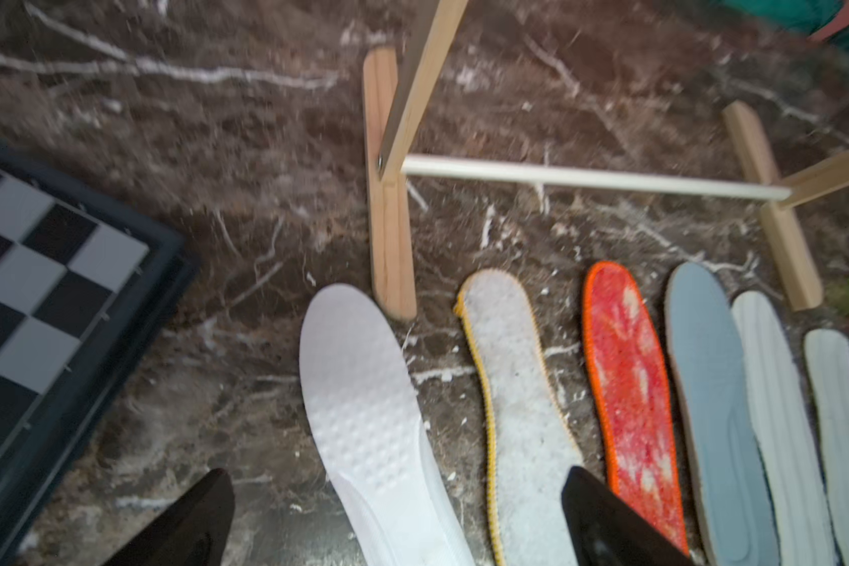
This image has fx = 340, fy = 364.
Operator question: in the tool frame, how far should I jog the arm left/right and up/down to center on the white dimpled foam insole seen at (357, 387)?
2 cm to the left, 7 cm down
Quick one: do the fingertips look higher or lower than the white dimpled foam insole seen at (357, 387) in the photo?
lower
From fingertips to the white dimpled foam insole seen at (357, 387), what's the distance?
14 cm
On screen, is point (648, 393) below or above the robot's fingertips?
above
